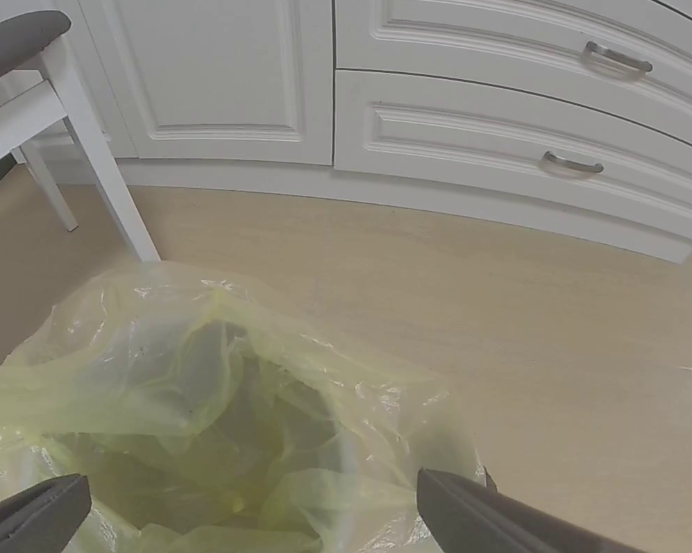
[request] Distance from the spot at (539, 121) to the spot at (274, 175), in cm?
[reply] About 46.3 centimetres, straight-line.
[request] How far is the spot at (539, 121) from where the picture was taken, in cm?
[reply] Depth: 52.2 centimetres.
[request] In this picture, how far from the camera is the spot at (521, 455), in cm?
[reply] It's about 44.1 centimetres away.
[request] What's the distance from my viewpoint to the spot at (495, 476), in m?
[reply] Depth: 0.422 metres.
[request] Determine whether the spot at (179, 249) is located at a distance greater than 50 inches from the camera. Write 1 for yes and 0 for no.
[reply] 0
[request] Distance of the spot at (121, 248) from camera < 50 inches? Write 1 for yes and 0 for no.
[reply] 1
